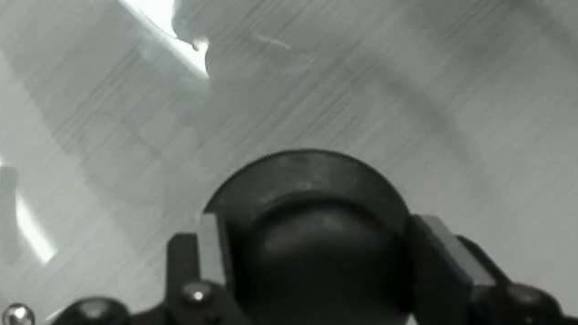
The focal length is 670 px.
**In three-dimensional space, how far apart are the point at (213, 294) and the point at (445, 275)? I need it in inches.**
~2.1 in.

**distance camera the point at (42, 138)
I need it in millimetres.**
~255 mm.

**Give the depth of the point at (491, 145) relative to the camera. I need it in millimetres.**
~267 mm.

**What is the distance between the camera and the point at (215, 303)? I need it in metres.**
~0.122 m.

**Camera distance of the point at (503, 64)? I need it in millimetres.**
~259 mm.

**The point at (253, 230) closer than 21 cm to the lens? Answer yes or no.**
Yes.

